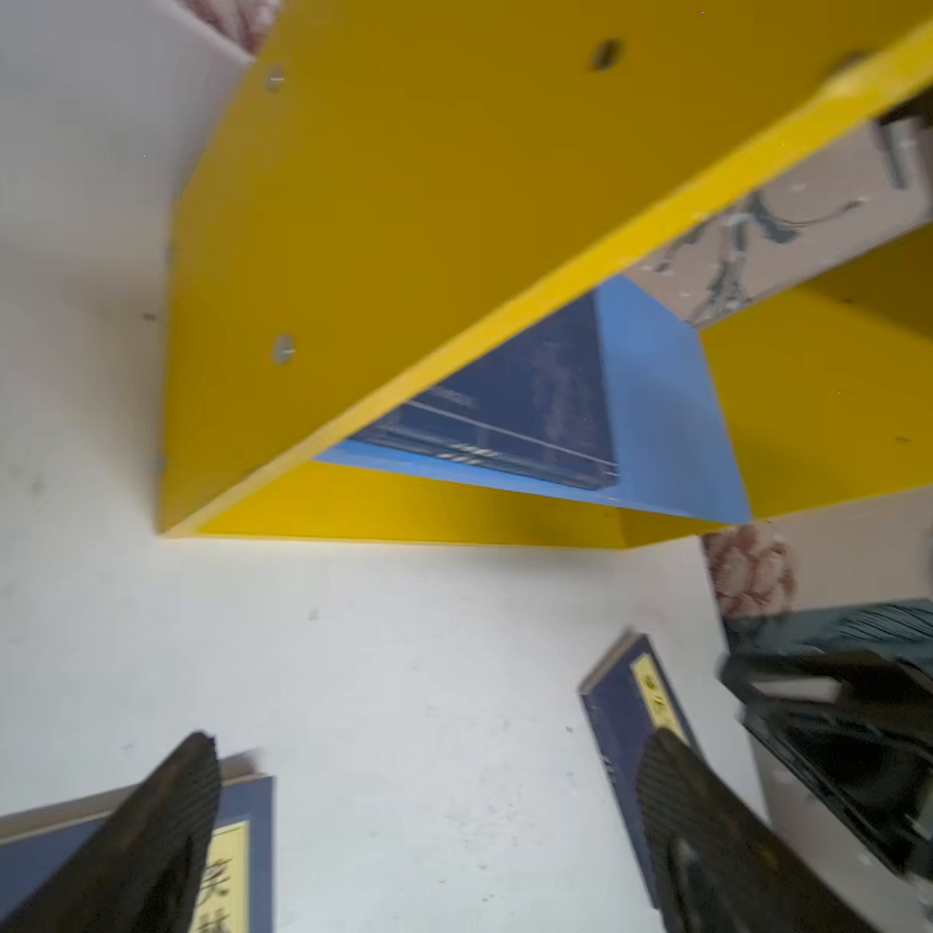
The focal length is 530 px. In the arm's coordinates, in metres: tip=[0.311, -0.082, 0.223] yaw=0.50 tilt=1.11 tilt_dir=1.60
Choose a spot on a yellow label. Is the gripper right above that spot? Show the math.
Yellow label: pixel (230, 833)
Where the gripper would land: (103, 747)
Gap right in the picture ~ 0.059 m
Gap up in the picture ~ -0.034 m
Picture right, in the arm's axes = (cos(yaw), sin(yaw)) = (cos(0.50), sin(0.50)) = (0.878, 0.479)
Picture up, in the arm's axes = (-sin(yaw), cos(yaw)) = (-0.479, 0.878)
Move = gap right * picture right + gap up * picture up = 0.059 * (0.878, 0.479) + (-0.034) * (-0.479, 0.878) = (0.068, -0.002) m
Goal = tip + move = (0.311, -0.082) + (0.068, -0.002) = (0.379, -0.084) m
Length of the move = sqrt(0.068**2 + (-0.002)**2) = 0.068 m
Lined up (within 0.02 m)? 0.068 >= 0.02, so no
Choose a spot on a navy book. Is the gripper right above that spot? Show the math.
Navy book: pixel (515, 416)
Where the gripper would land: (103, 747)
Gap right in the picture ~ 0.099 m
Gap up in the picture ~ 0.126 m
Picture right, in the arm's axes = (cos(yaw), sin(yaw)) = (cos(0.50), sin(0.50)) = (0.878, 0.479)
Picture up, in the arm's axes = (-sin(yaw), cos(yaw)) = (-0.479, 0.878)
Move = gap right * picture right + gap up * picture up = 0.099 * (0.878, 0.479) + 0.126 * (-0.479, 0.878) = (0.027, 0.158) m
Goal = tip + move = (0.311, -0.082) + (0.027, 0.158) = (0.338, 0.076) m
Length of the move = sqrt(0.027**2 + 0.158**2) = 0.160 m
Lined up (within 0.02 m)? 0.160 >= 0.02, so no
